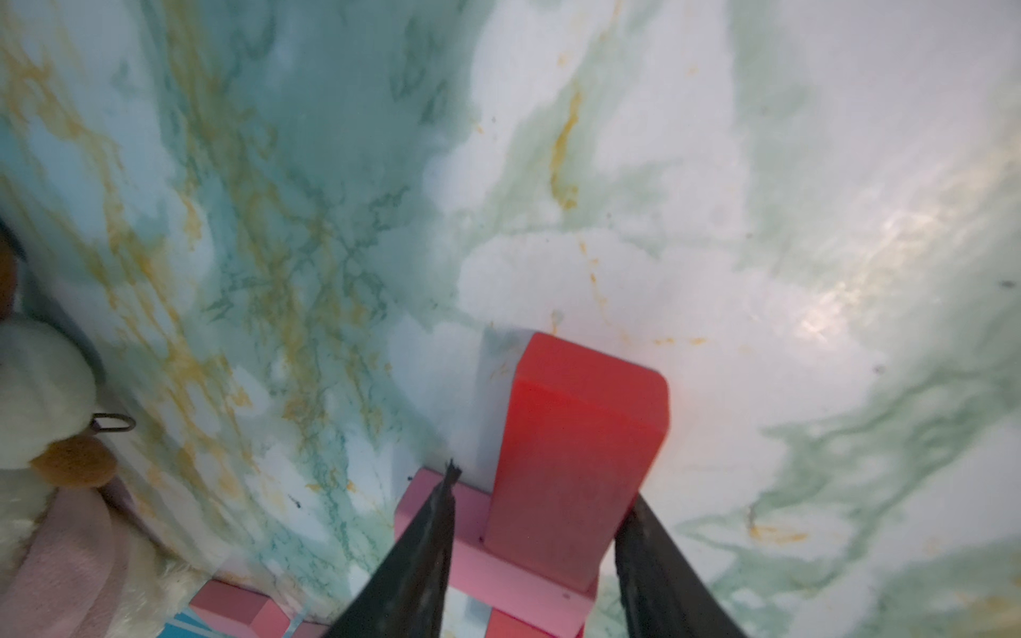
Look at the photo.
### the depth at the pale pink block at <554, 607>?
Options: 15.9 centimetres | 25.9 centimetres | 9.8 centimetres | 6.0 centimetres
9.8 centimetres

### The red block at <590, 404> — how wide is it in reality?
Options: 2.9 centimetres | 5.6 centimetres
2.9 centimetres

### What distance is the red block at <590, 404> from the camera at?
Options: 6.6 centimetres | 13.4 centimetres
6.6 centimetres

